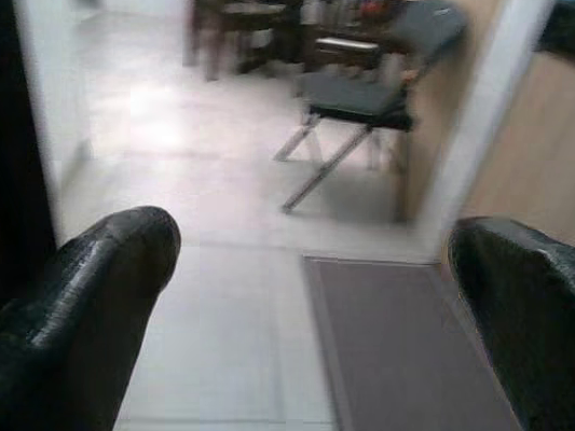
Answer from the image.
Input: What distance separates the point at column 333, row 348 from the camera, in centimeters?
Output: Approximately 104.8 centimeters.
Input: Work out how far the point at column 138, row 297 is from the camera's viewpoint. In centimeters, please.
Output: Depth: 8.3 centimeters.
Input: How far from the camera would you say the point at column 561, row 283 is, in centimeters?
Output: Approximately 7.0 centimeters.
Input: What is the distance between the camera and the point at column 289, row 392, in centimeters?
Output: That's 94.3 centimeters.
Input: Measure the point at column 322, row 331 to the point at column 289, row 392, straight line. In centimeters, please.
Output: Looks like 18.5 centimeters.
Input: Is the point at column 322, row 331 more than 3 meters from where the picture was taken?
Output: Nope
